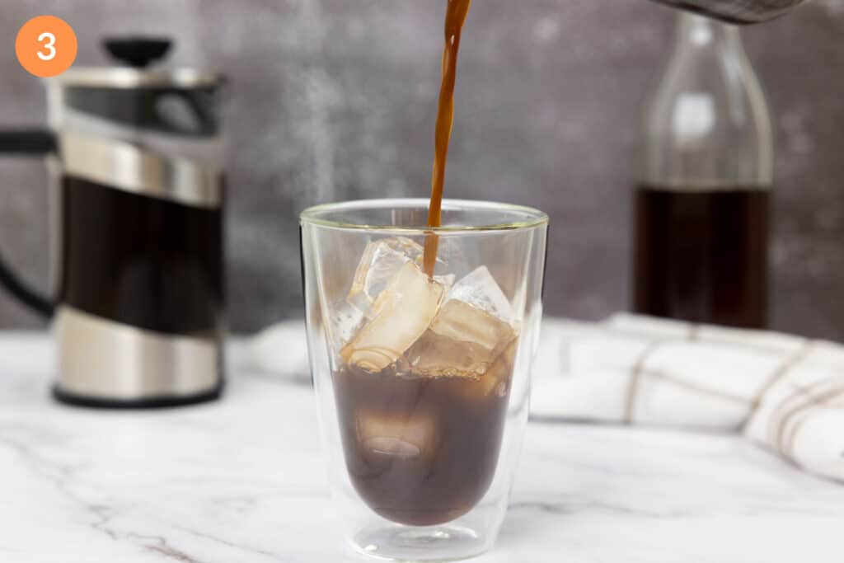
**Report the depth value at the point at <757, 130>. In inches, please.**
About 30.1 inches.

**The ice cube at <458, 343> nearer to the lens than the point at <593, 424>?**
yep

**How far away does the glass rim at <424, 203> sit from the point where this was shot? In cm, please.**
I'd estimate 57.5 centimetres.

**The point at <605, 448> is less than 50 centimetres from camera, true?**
nope

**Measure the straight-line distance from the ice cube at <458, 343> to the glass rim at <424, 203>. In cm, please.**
approx 6.4 centimetres

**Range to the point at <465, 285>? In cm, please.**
That's 54.0 centimetres.

